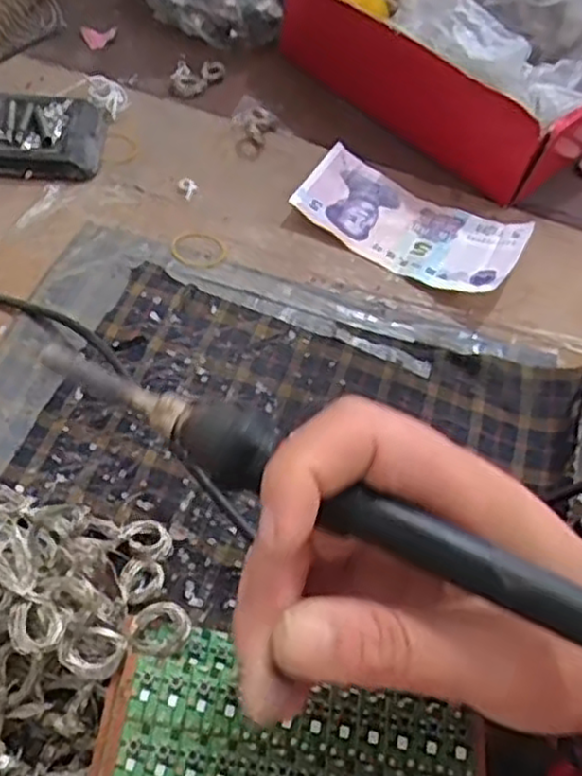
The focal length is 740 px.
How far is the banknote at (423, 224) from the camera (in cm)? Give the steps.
Edges: (304, 181), (514, 268)
Physical size ≈ 13.5 cm
Size in the image = √((514 − 304)² + (268 − 181)²) = 227 px
Depth = focal length × physical size / size in the image = 740 × 13.5 / 227 = 44.0 cm
